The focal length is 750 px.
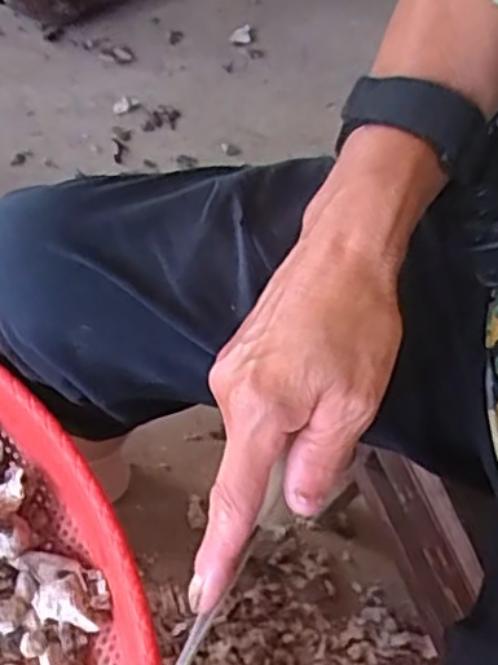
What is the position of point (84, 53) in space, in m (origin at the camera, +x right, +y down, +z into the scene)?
(-0.230, -0.391, 1.024)

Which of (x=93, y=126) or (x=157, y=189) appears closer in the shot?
(x=157, y=189)

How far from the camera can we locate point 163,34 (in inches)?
41.47

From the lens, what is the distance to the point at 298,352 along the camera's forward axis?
28.3 cm

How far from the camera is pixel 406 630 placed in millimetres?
678

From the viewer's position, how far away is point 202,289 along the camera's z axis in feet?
1.156

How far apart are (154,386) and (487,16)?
0.226 meters

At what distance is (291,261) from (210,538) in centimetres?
11.6

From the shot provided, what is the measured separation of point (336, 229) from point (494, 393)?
0.439 ft

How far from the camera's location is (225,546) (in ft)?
0.952

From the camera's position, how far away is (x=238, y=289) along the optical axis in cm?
35.6

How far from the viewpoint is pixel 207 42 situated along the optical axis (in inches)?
40.77

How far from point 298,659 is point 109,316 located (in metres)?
0.444

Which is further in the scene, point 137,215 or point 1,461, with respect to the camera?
point 1,461

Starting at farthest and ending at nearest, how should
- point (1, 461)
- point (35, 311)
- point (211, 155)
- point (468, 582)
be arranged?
point (211, 155), point (468, 582), point (1, 461), point (35, 311)

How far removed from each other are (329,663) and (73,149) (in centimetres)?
65.8

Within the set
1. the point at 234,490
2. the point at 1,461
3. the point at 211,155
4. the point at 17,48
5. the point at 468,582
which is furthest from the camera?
the point at 17,48

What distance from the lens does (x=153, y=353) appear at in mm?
368

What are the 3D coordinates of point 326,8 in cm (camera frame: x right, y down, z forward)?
(11.0, -46.3, 107.0)

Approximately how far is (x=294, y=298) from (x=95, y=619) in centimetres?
19.5

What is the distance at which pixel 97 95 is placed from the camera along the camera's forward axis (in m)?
0.982

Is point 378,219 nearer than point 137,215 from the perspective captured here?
Yes

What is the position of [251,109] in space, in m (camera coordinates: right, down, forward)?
(0.003, -0.294, 0.980)
